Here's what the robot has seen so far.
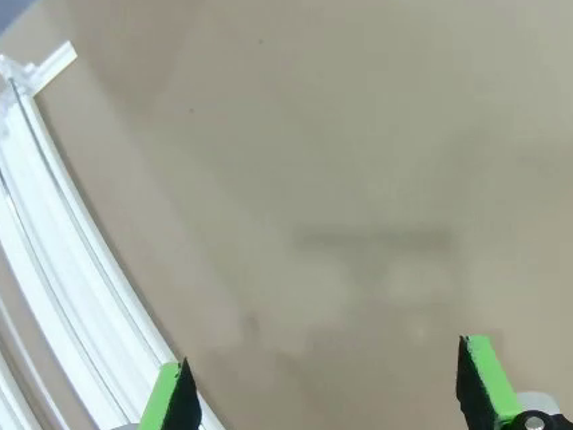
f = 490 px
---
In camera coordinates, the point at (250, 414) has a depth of 24.4 cm.
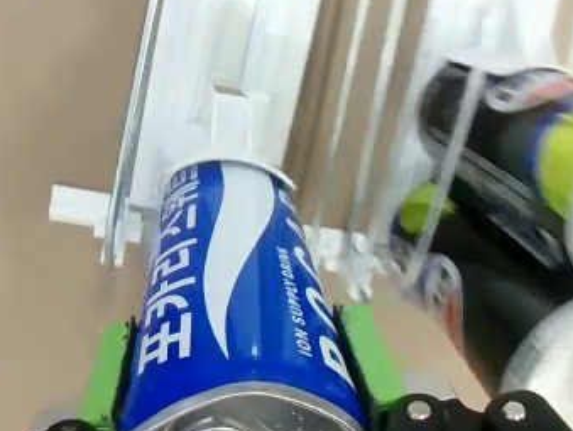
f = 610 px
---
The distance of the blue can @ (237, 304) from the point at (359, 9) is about 17.7 cm.
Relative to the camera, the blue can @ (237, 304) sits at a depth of 12.4 cm.
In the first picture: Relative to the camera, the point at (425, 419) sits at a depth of 22.7 cm.
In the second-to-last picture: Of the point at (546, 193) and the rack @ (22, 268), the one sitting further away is the rack @ (22, 268).
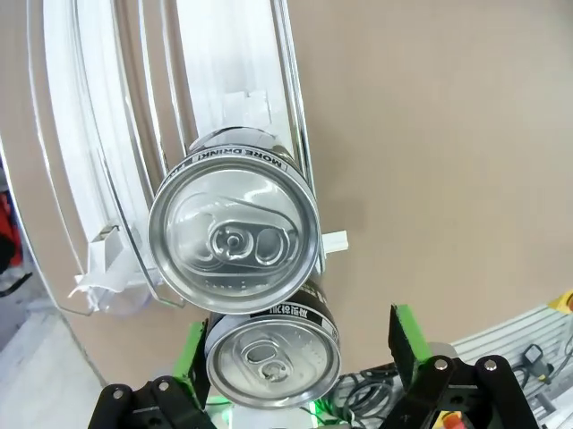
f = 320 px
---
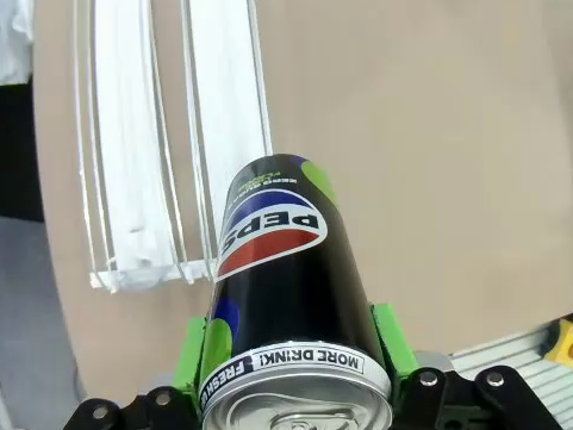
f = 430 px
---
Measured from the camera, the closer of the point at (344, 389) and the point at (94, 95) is the point at (344, 389).
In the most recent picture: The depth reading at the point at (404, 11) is 47.8 cm.
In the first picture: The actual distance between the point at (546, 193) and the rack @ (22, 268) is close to 30.6 cm.
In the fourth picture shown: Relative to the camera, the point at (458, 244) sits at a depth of 50.5 cm.
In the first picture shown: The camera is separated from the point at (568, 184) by 22.7 cm.
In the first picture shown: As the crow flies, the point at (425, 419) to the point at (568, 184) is 14.4 cm.
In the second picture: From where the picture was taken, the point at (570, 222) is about 15.6 cm away.
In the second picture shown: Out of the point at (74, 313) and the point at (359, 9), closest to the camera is the point at (359, 9).
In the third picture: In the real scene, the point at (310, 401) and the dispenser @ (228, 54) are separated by 21.3 cm, point to point.
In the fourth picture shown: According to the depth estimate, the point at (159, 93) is 45.3 cm from the camera.
